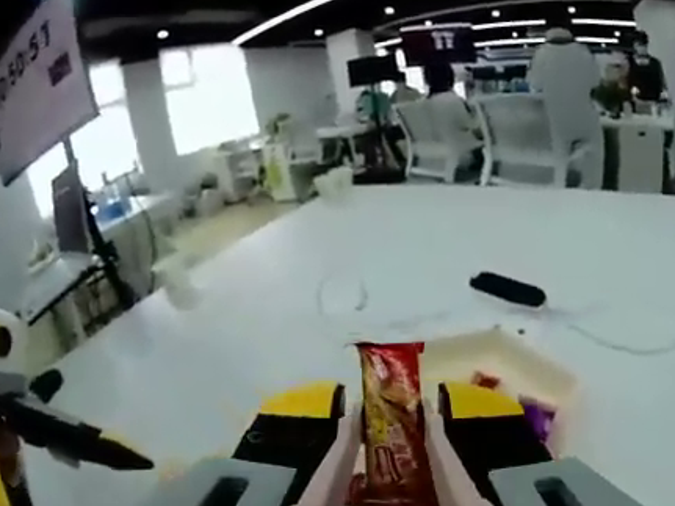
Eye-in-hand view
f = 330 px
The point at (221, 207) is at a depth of 4.52 m.
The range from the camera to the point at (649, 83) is 1.89 m.
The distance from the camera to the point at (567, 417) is 0.21 m.
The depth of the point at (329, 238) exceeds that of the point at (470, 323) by 0.36 m.
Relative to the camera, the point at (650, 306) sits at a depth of 0.29 m.
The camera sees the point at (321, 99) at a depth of 5.77 m.
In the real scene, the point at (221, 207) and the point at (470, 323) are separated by 4.58 m, point to point.
